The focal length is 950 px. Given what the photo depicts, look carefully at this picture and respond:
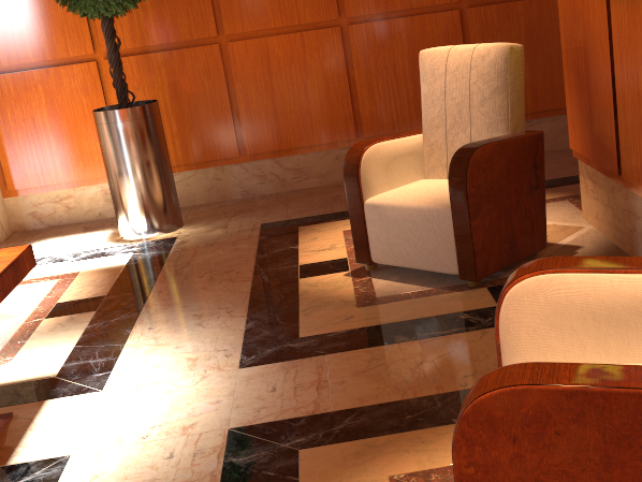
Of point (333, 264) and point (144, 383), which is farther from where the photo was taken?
point (333, 264)

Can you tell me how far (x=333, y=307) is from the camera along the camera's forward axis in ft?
13.3

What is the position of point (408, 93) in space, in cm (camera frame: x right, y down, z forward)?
(59, -99, 642)

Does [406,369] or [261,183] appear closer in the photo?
[406,369]

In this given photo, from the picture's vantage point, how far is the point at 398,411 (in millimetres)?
2975

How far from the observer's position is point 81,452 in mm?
3077

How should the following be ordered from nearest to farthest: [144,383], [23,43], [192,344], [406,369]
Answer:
[406,369], [144,383], [192,344], [23,43]

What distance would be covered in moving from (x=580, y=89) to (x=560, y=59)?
2142mm

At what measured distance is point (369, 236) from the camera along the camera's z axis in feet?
14.3

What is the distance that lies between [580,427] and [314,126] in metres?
4.99

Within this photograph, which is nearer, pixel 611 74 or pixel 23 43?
pixel 611 74

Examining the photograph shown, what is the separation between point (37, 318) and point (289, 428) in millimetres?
2038

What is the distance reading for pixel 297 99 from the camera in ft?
21.1

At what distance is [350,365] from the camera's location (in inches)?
134

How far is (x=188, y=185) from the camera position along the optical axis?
6584mm

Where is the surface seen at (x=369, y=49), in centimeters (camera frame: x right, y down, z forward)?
(33, -127, 635)

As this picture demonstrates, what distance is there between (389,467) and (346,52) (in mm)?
4176

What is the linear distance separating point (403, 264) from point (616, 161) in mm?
1033

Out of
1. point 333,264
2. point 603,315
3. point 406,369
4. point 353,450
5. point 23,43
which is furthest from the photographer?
point 23,43

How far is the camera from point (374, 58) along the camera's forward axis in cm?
636

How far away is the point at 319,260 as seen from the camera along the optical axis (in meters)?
4.80

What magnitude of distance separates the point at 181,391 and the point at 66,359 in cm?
77

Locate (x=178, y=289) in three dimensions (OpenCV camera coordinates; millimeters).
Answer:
(-688, 236, 4690)
